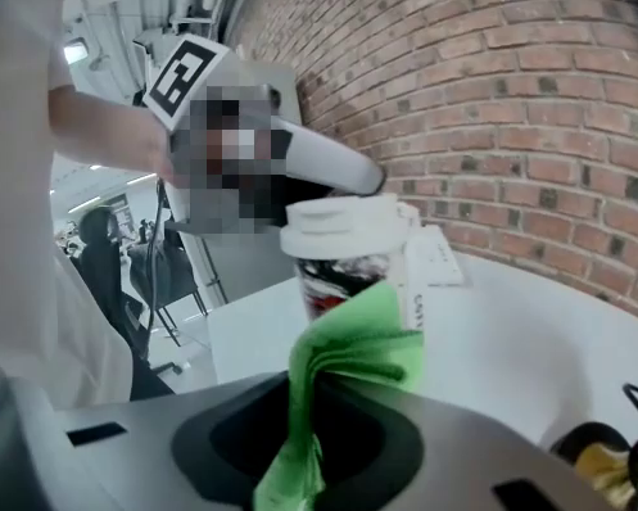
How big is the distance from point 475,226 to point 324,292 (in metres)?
0.511

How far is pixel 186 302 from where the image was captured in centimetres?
167.7

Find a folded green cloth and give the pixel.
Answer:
(352, 335)

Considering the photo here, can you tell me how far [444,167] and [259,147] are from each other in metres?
0.527

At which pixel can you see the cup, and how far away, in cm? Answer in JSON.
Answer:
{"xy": [345, 261], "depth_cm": 10.6}

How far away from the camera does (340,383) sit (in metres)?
0.088

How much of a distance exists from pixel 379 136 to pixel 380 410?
0.700 metres

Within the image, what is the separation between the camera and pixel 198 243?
0.618 metres

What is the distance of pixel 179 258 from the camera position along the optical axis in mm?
1040

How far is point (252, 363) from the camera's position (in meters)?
0.230

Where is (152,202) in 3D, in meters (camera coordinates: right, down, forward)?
(-3.826, -1.337, 3.561)

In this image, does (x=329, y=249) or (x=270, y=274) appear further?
(x=270, y=274)

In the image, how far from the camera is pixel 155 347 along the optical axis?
1247 mm

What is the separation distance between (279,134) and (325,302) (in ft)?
0.350

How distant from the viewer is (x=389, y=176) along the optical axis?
59.8cm

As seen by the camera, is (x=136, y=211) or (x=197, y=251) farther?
(x=136, y=211)

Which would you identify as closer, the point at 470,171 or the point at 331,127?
the point at 470,171

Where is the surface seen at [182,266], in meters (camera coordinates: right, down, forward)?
(-0.872, 0.055, 1.075)

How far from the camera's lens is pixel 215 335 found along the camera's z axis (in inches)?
11.49
